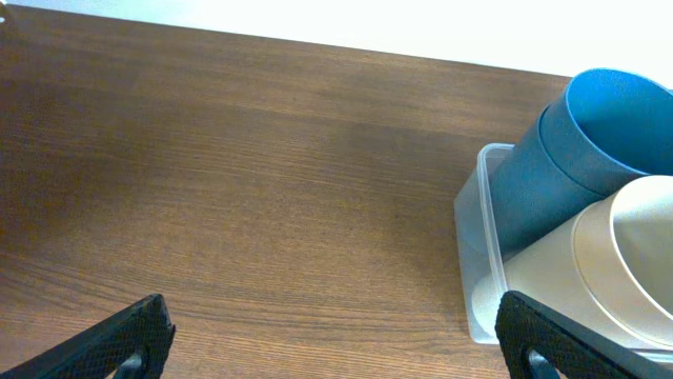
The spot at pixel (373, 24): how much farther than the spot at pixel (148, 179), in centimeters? 10.0 cm.
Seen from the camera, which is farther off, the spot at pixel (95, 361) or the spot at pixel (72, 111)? The spot at pixel (72, 111).
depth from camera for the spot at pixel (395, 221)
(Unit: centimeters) 39.5 cm.
